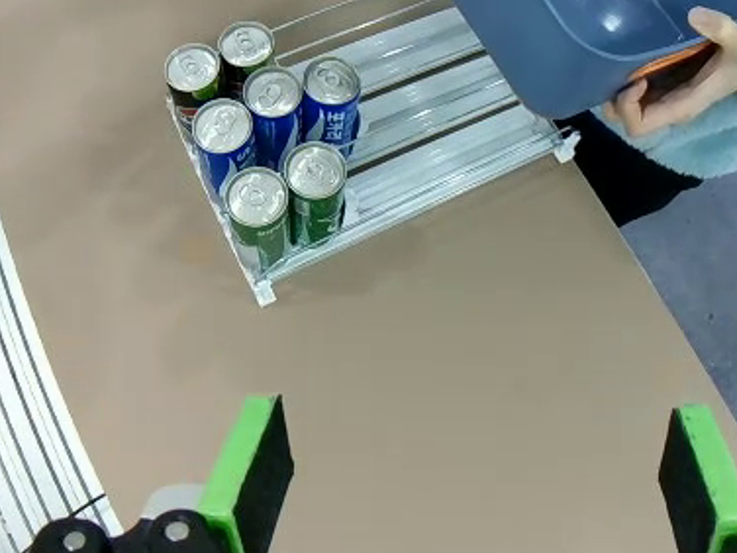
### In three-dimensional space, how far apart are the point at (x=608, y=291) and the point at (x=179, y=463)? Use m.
0.464 m

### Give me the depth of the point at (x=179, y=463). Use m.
0.635 m

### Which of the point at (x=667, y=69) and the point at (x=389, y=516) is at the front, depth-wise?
The point at (x=667, y=69)

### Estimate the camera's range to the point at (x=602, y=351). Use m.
0.690 m

